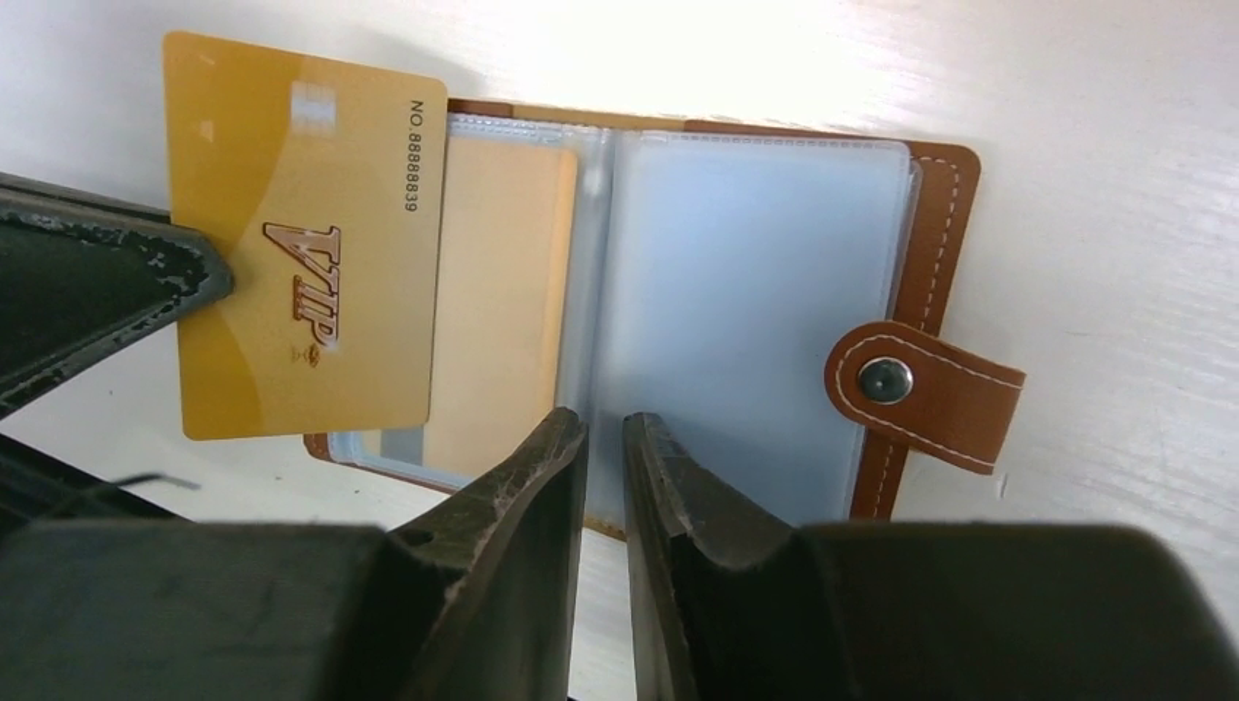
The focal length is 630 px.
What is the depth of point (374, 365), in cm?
15.7
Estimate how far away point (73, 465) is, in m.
0.224
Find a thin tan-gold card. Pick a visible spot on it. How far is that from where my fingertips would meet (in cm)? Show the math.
Where the fingertips would meet: pixel (604, 425), depth ≈ 14.9 cm
Thin tan-gold card: pixel (307, 135), depth ≈ 13.4 cm
Forward = object depth - fingertip depth = 13.4 - 14.9 = -1.5 cm
Right of the fingertips ≈ -6.3 cm
Down from the fingertips ≈ -6.4 cm
Distance = sqrt(forward^2 + right^2 + down^2) = sqrt((-1.5)^2 + (-6.3)^2 + (-6.4)^2) = 9.1 cm
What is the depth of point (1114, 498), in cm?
13.3
